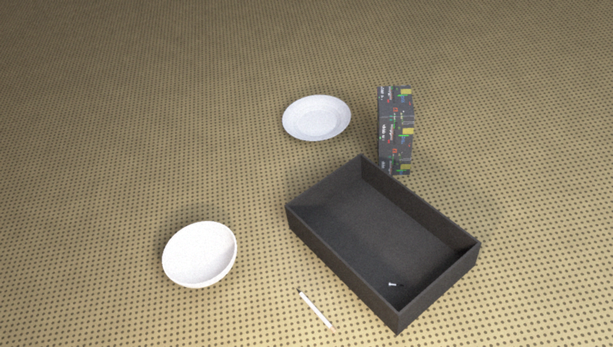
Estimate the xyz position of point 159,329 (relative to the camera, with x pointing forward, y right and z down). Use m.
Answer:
(0.847, -0.262, 0.278)

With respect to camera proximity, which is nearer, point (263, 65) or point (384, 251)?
point (384, 251)

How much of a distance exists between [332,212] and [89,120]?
0.736 metres

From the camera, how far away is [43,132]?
125.8 centimetres

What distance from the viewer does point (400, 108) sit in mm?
919

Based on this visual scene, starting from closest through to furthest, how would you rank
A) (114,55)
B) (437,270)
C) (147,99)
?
(437,270)
(147,99)
(114,55)

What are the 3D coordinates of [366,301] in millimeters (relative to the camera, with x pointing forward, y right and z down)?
(827, 104, 223)

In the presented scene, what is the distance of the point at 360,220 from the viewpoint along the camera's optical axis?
0.956m

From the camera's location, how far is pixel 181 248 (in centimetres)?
93.7

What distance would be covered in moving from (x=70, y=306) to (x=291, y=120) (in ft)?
2.042

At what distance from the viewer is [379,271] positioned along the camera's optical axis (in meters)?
0.874

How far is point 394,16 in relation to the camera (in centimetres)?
145.5

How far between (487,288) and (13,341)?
2.809 feet

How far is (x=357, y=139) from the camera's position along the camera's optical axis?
111.7 cm

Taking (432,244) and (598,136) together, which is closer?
(432,244)

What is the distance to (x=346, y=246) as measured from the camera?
918 millimetres

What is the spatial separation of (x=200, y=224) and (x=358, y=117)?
0.471 metres
